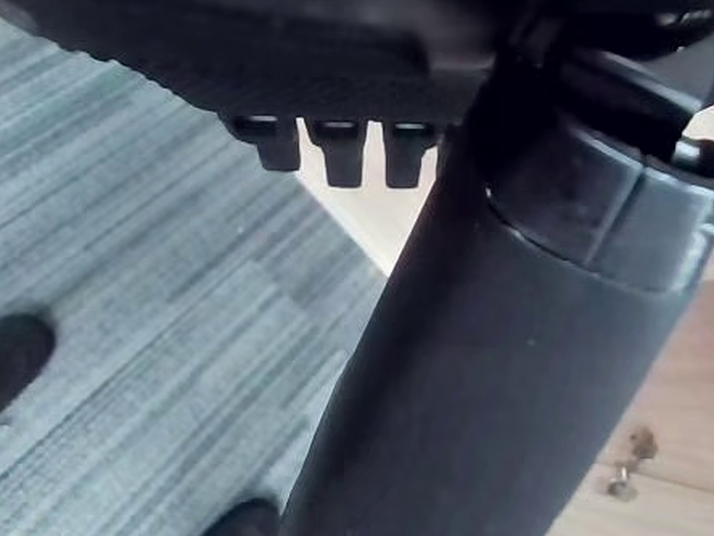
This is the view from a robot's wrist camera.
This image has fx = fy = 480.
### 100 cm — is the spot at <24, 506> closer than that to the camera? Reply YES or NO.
YES

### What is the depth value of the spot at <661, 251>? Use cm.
4.4

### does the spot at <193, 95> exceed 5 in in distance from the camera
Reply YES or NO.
NO

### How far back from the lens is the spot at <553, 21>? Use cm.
4.6

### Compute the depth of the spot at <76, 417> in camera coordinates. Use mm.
538

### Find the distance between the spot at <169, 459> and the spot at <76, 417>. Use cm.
10.3

